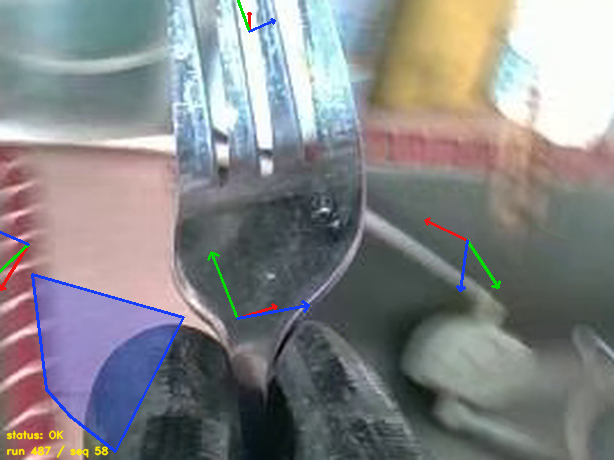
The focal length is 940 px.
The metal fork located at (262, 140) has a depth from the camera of 12 centimetres.
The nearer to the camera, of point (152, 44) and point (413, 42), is point (152, 44).
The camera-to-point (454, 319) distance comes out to 57 centimetres.
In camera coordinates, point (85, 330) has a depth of 32 centimetres.
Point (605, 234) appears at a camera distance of 59 centimetres.
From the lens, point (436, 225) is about 54 centimetres away.
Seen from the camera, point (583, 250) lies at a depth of 59 centimetres.
